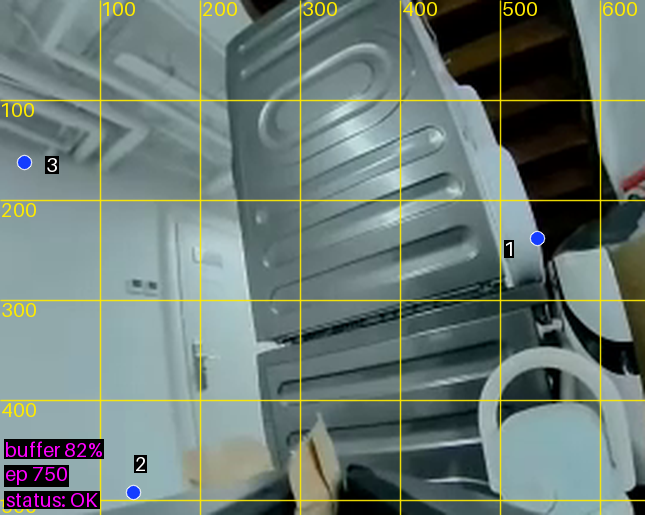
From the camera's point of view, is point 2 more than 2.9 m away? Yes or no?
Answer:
no
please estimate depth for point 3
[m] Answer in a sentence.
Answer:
I'd say 1.64 m.
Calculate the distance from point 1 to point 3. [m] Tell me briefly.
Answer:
Just about 2.32 m.
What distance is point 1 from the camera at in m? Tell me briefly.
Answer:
Roughly 0.51 m.
